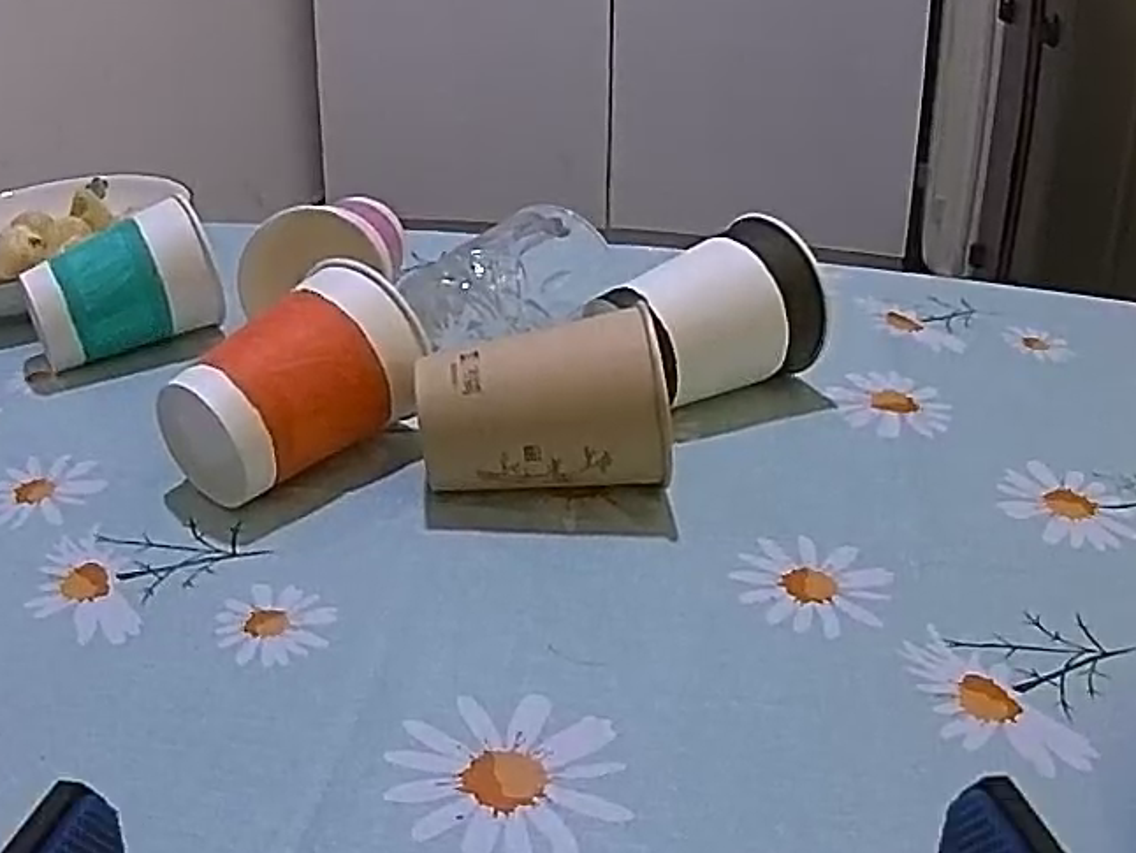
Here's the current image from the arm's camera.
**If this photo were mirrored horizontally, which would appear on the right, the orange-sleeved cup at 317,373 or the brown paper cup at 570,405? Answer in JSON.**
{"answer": "the orange-sleeved cup"}

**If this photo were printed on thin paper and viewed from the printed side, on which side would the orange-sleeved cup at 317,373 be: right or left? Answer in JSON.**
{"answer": "left"}

